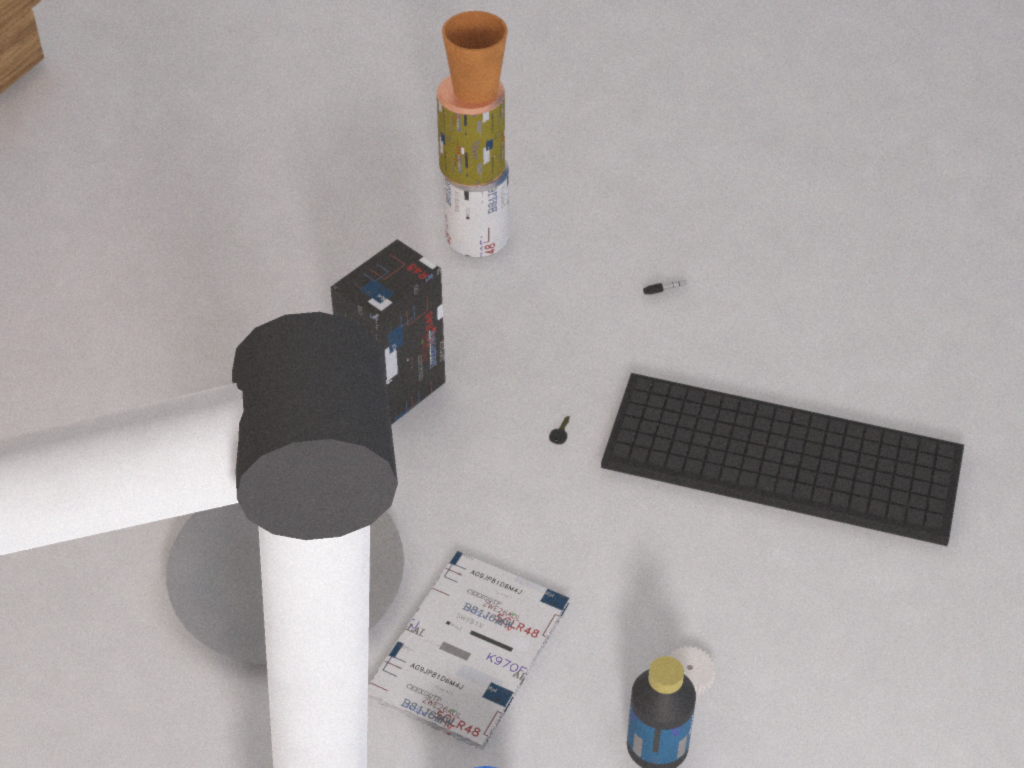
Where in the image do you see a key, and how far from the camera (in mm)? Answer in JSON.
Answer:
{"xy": [559, 433], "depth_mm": 1871}

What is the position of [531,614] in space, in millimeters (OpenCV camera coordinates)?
(19, 222, 1710)

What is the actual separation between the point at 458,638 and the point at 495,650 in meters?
0.038

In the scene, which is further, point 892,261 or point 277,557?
point 892,261

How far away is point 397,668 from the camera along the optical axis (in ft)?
5.476

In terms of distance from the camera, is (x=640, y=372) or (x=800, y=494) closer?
(x=800, y=494)

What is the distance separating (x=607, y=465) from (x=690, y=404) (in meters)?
0.119

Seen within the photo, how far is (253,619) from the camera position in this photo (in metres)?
1.713

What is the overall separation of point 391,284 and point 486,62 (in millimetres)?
263

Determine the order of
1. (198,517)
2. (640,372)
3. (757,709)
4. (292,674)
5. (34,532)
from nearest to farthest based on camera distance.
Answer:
(34,532), (292,674), (757,709), (198,517), (640,372)

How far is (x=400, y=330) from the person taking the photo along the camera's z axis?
1.797m

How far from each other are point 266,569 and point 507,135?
115.2 cm

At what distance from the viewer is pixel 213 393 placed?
41.76 inches

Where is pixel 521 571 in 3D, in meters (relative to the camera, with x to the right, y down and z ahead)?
(0.009, 0.186, 1.756)

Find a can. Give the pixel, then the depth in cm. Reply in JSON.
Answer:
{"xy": [470, 137], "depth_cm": 191.4}

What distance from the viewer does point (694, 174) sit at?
84.68 inches

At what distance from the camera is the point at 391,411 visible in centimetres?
186.8

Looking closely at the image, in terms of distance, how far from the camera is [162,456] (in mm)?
1046

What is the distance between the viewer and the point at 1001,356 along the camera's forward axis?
195.1 centimetres
